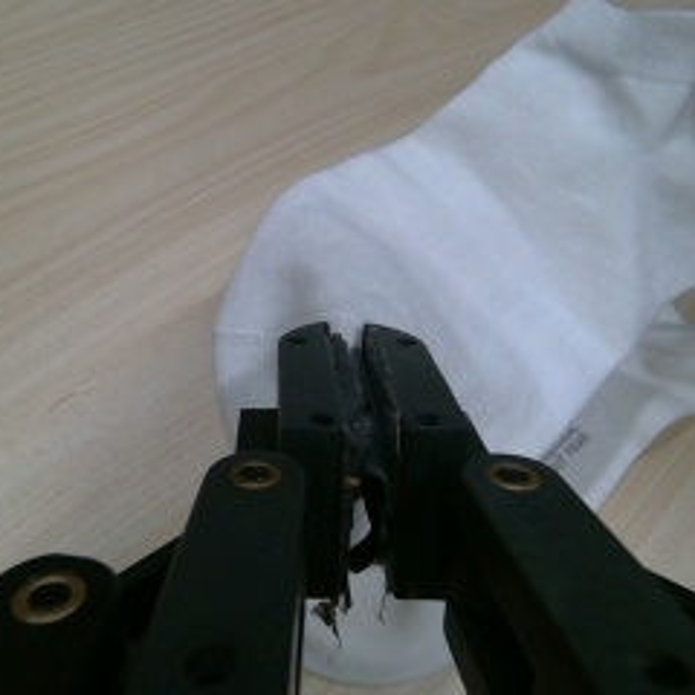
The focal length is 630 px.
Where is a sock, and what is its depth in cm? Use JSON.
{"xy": [508, 238], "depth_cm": 14.3}
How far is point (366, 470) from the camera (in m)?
0.081
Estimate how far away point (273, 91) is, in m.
0.268
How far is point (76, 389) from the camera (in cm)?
17.9
